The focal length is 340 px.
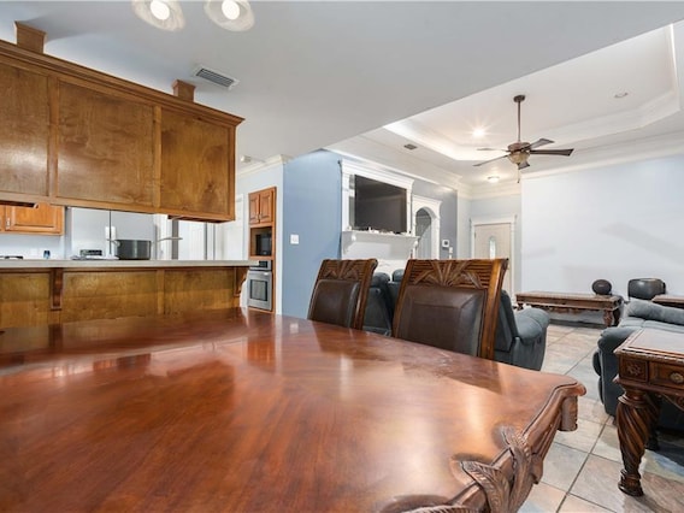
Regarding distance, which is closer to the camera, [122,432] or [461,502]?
[461,502]

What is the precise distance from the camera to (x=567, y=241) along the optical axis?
19.2ft

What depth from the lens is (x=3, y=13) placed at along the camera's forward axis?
2004 millimetres

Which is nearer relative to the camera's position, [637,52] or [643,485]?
[643,485]

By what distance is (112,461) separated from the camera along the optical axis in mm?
462

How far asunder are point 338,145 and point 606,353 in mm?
3928

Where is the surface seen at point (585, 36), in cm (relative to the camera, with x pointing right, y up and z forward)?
(149, 134, 202)

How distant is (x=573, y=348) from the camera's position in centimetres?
394

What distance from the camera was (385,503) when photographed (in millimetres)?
379

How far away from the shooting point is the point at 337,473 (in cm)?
43

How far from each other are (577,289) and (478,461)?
6535 mm

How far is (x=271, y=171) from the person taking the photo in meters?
4.81

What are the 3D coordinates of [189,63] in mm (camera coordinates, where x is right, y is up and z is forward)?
(-1059, 1354, 2444)

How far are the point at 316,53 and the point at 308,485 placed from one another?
2.49 meters

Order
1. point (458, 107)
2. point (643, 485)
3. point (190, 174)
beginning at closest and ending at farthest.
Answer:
point (643, 485)
point (190, 174)
point (458, 107)

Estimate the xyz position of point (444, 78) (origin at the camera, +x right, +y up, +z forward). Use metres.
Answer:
(0.78, 1.34, 2.54)

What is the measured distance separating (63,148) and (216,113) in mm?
1078

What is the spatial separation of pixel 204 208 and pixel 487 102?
358 centimetres

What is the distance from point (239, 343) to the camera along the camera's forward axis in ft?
3.65

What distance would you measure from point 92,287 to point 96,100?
123cm

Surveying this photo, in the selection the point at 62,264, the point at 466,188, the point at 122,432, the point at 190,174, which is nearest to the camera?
the point at 122,432

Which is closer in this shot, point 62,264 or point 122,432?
point 122,432

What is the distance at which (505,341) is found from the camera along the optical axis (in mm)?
2233
